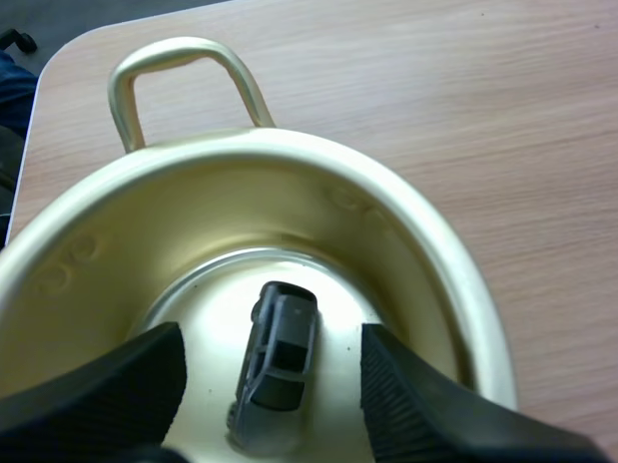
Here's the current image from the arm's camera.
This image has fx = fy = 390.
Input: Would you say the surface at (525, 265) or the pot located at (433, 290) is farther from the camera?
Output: the surface at (525, 265)
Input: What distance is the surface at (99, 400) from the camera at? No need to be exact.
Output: ~8 cm
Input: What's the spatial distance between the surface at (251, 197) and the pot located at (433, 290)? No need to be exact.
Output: ~8 cm
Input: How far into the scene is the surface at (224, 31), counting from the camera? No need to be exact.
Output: ~27 cm
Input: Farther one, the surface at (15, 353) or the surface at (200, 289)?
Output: the surface at (200, 289)
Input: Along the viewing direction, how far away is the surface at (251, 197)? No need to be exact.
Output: ~17 cm
